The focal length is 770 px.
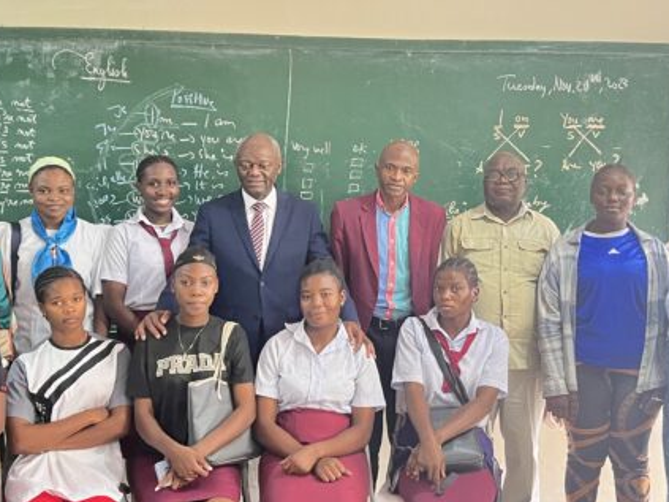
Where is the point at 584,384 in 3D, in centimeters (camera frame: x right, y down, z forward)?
(93, 49, 284)

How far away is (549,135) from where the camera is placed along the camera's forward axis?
3.46 m

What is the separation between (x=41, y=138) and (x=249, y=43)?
1.01 metres

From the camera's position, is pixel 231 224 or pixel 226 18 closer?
pixel 231 224

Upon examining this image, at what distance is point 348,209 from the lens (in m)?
2.97

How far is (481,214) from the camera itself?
298cm

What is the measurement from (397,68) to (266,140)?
3.08ft

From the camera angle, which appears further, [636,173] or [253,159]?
[636,173]

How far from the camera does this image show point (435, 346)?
8.77 feet

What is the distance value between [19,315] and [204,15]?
4.99ft

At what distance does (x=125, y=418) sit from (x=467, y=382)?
114 centimetres

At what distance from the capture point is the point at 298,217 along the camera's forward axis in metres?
2.84

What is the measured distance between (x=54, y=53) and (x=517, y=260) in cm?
220

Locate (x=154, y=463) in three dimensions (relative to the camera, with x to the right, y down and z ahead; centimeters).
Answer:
(-58, 69, 254)

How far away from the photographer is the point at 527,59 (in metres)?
3.44

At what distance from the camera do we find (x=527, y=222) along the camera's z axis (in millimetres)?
2960

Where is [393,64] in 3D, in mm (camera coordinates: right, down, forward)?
(264, -839, 3454)

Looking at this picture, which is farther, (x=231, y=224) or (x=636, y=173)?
(x=636, y=173)

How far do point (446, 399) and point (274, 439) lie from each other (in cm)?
61

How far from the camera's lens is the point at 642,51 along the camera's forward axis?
341 centimetres

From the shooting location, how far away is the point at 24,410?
248cm
